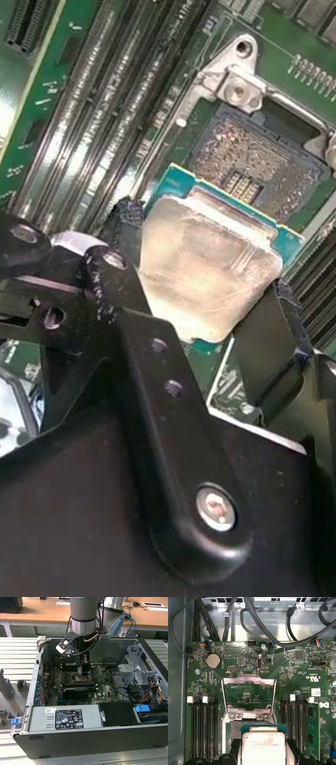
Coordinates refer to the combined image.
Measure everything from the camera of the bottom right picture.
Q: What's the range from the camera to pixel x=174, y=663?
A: 0.195 m
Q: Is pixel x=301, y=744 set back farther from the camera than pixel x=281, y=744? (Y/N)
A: Y
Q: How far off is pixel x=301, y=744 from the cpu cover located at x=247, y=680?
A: 0.115 m
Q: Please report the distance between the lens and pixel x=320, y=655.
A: 0.221 m
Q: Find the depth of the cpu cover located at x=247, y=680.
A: 0.218 m
